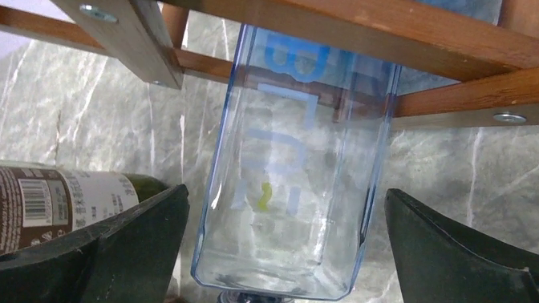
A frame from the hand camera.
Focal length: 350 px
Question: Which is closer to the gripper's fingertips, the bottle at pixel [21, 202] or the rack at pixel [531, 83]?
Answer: The rack

